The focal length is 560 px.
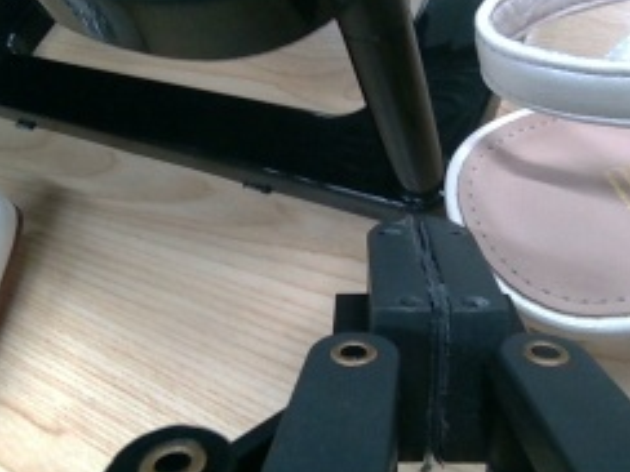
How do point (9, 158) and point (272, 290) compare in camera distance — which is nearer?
point (272, 290)

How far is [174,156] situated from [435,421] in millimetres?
167

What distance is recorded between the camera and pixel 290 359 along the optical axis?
17.3 centimetres

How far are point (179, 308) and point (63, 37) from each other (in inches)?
6.84

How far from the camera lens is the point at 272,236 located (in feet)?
0.645

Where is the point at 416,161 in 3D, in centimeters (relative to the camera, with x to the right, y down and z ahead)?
(2.8, -2.1, 15.2)

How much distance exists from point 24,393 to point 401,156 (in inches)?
5.97

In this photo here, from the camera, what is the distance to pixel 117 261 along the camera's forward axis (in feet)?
0.701

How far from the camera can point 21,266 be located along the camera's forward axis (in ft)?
0.750

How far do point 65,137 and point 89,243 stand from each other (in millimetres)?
61

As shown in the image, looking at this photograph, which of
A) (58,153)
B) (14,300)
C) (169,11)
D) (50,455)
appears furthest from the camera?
(58,153)

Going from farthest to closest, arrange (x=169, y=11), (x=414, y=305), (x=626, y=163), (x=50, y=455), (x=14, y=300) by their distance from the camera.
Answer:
(x=14, y=300)
(x=50, y=455)
(x=626, y=163)
(x=169, y=11)
(x=414, y=305)

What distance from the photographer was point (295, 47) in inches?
9.28

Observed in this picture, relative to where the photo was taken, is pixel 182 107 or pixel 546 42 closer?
pixel 546 42

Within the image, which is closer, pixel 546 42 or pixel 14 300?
pixel 546 42

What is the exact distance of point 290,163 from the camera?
0.193m

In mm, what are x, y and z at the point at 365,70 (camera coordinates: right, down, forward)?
(12, -37, 126)

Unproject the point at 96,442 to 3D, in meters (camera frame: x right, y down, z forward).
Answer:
(-0.068, 0.065, 0.183)

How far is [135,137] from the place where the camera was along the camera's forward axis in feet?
0.741

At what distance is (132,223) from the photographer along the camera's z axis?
22.0cm

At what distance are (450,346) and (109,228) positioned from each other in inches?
6.91

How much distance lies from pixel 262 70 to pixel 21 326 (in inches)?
5.25

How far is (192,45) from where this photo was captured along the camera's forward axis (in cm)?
11.1
